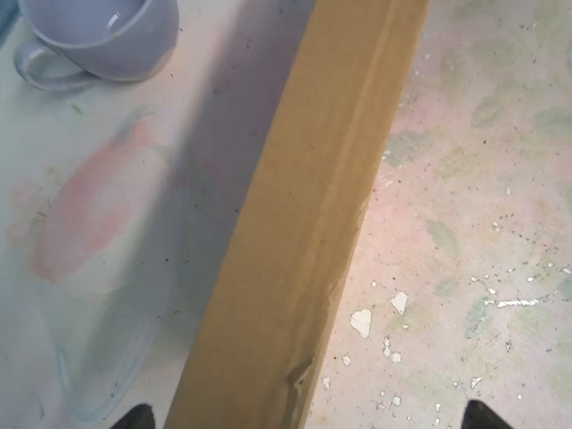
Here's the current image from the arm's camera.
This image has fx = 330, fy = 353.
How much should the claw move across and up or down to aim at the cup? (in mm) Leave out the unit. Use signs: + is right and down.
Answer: [-191, -119]
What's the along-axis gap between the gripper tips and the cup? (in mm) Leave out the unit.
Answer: 290
